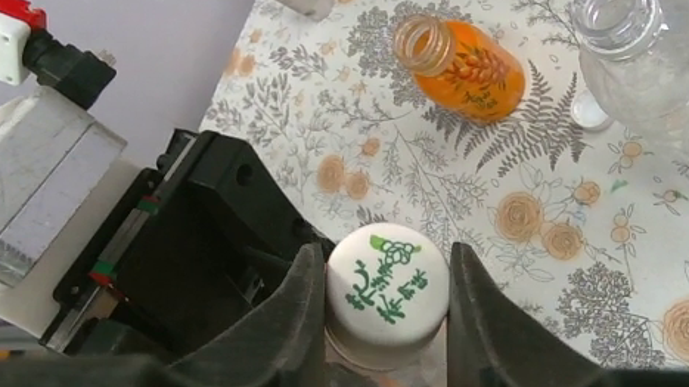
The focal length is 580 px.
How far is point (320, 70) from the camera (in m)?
0.630
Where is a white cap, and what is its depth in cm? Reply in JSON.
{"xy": [388, 275], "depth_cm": 12.4}
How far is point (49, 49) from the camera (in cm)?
14.5
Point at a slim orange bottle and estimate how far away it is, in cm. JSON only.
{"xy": [464, 71], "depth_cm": 41.3}
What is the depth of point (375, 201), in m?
0.547
